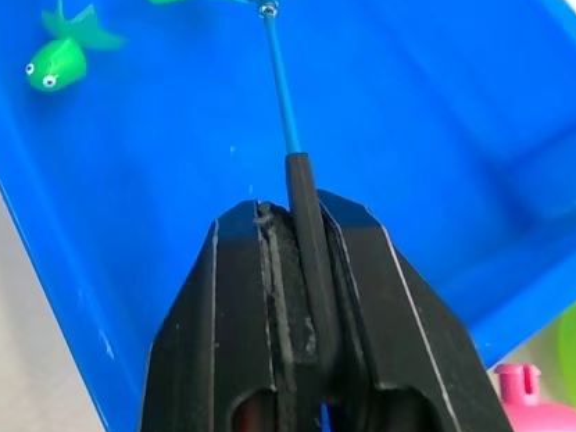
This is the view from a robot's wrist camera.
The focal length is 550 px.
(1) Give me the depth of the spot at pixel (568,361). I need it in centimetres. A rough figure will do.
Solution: Approx. 22 centimetres.
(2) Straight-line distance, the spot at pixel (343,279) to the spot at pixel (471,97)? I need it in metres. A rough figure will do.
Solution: Approx. 0.19 metres.
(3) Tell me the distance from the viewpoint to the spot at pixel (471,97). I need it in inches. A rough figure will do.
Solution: Approx. 9 inches.
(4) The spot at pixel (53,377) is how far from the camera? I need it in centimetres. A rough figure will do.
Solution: Approx. 19 centimetres.
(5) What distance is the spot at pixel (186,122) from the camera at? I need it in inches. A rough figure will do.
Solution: Approx. 8 inches.
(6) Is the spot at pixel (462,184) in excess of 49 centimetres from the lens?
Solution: Nope.
